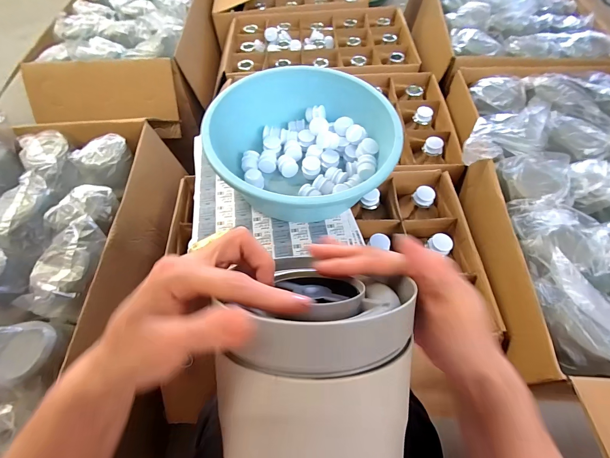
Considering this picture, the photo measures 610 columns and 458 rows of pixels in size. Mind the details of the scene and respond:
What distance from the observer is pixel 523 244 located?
0.524 meters

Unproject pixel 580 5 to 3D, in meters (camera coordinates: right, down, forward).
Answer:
(0.816, -0.661, 0.898)

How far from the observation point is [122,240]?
0.561 m

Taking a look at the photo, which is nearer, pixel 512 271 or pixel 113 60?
pixel 512 271

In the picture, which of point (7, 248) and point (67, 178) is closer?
point (7, 248)

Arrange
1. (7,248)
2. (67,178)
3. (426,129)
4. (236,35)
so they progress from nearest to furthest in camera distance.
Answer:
(7,248) < (67,178) < (426,129) < (236,35)

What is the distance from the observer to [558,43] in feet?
2.605

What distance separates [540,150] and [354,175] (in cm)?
38.3

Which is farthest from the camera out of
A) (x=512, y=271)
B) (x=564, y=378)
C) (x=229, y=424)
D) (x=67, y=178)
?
(x=67, y=178)

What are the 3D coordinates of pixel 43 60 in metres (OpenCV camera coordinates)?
(-0.743, -0.479, 0.863)

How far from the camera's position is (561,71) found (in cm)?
75.5

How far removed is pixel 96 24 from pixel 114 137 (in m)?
0.608

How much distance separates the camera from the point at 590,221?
532 mm

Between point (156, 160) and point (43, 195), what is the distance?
0.735 feet

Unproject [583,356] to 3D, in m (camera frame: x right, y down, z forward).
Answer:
(0.397, 0.182, 0.432)

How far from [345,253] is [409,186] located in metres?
0.506

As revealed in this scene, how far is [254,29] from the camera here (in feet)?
3.501

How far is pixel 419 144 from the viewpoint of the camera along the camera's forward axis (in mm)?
727

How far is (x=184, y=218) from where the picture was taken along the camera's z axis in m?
0.671

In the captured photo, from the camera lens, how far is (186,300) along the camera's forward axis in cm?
18.0

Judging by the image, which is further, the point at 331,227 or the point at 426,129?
the point at 426,129

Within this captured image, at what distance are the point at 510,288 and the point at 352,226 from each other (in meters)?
0.291

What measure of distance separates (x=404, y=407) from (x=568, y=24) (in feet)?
3.794
